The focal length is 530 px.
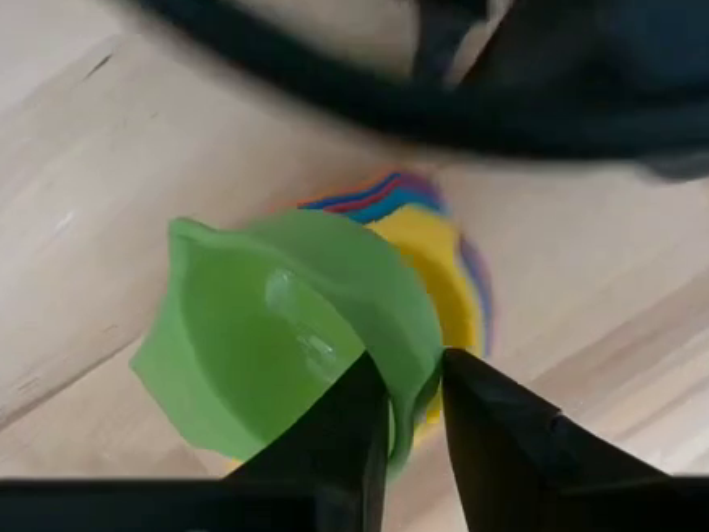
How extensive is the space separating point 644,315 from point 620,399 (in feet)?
0.132

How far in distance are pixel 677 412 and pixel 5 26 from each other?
12.30 inches

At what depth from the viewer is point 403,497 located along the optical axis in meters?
0.231

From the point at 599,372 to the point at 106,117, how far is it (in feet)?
0.738

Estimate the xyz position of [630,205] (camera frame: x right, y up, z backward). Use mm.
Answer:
(116, 25, -216)

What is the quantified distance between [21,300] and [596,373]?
0.777 ft

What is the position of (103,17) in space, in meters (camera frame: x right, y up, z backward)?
(-0.086, 0.085, -0.183)

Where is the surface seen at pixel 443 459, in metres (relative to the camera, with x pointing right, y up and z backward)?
(0.040, -0.086, -0.230)

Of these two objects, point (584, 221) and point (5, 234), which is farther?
point (584, 221)

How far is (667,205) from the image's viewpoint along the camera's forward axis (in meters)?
0.218

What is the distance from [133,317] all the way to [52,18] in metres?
0.107

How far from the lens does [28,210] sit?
0.192m

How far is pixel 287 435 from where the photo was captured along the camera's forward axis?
0.221 feet

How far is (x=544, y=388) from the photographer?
0.748 ft

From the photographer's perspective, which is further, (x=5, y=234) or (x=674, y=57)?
(x=5, y=234)

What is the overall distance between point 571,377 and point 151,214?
187 millimetres

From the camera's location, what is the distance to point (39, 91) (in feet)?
0.608

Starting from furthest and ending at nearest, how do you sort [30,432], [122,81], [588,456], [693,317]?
[693,317]
[30,432]
[122,81]
[588,456]

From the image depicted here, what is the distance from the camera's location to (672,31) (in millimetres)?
67

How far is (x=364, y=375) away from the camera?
0.289 feet

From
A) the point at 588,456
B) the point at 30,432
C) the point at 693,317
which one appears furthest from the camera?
the point at 693,317

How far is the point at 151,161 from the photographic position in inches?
7.62

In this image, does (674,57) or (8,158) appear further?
(8,158)
